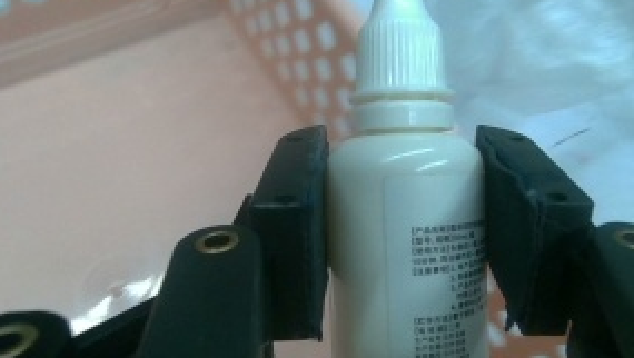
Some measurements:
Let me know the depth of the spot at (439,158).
About 8 centimeters.

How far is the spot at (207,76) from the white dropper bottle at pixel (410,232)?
About 18 centimeters.

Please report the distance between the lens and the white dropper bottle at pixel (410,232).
About 7 centimeters.

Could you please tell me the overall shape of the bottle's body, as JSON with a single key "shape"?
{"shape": "cylindrical"}

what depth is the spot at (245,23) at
About 23 centimeters.

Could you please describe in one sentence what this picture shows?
A black two-fingered gripper is holding a white bottle with a ridged, tapering cap and a printed label, with a pinkish-orange plastic basket behind it.

